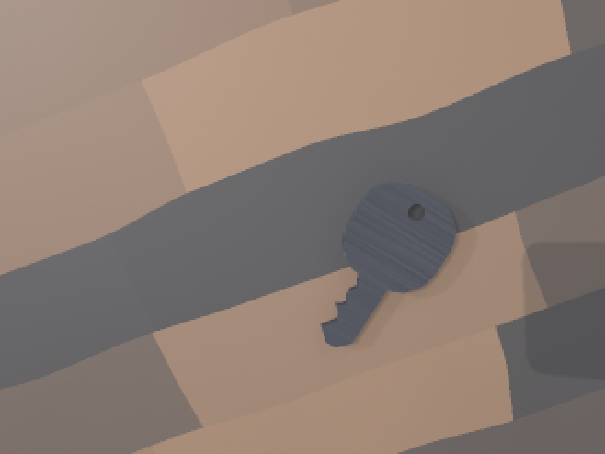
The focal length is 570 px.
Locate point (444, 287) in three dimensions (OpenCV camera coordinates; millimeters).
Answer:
(35, 15, 140)

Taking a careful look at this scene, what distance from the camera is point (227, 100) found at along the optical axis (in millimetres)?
131

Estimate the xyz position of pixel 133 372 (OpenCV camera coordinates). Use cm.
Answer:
(-4.3, 3.7, 14.2)

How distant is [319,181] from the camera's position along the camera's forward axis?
13.5 cm

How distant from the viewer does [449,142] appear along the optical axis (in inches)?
5.28

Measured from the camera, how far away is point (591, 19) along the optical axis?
130 mm

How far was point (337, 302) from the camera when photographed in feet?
0.460

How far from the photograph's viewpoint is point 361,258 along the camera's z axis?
135 millimetres

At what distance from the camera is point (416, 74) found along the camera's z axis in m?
0.131

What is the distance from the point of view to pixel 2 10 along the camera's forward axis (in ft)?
0.417
